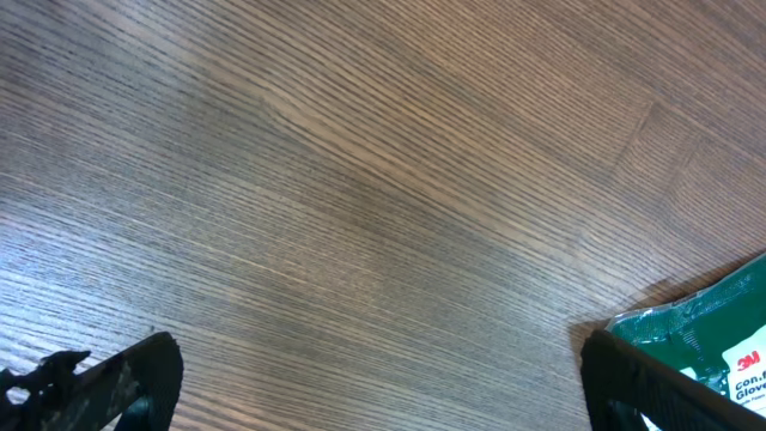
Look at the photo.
Robot, how far forward along the gripper's pointing direction is the green packet from your fingertips? 9.5 centimeters
Can you see if the green packet is left of the fingertips? Nope
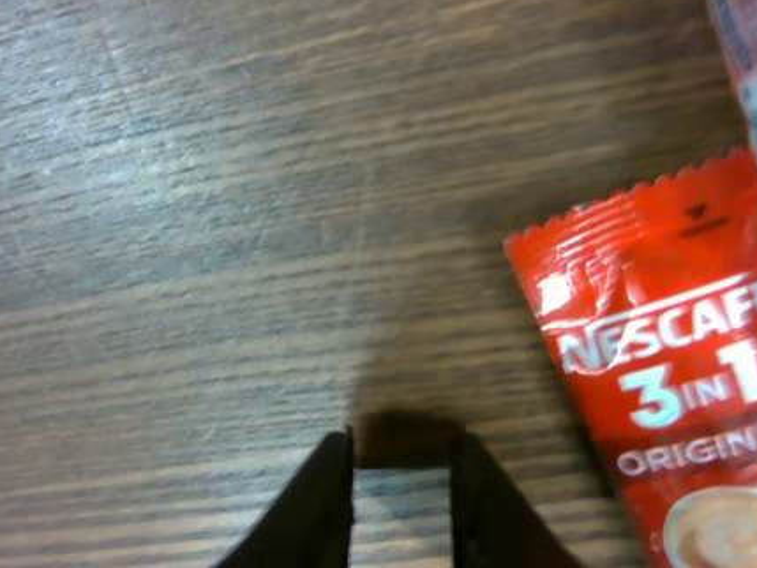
Can you see if the orange pouch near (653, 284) is left of the fingertips? Nope
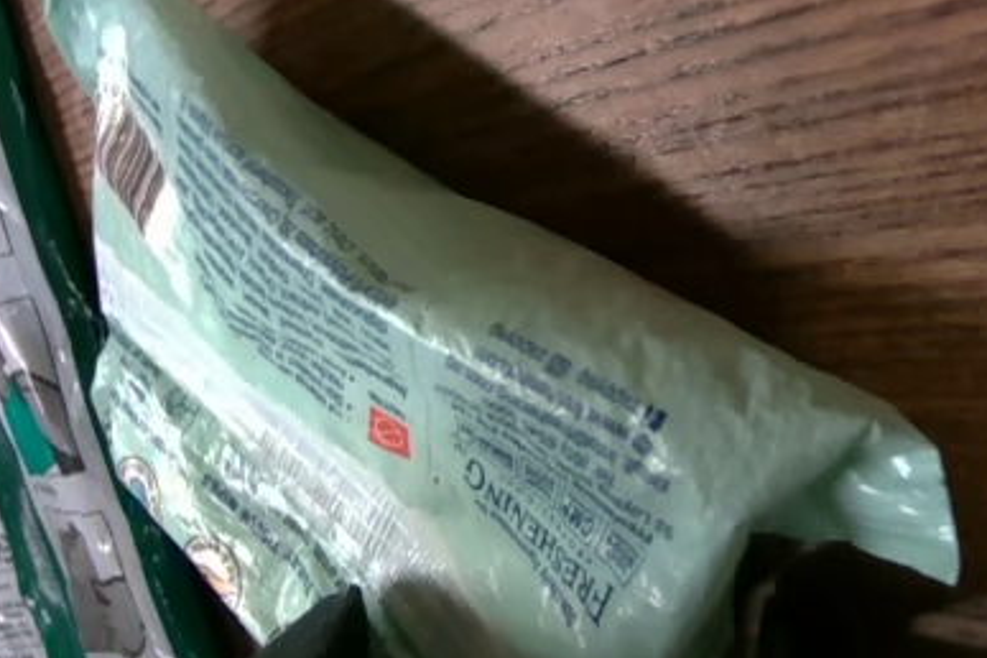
Can you see if the green packet near (427, 416) is left of the fingertips? Yep
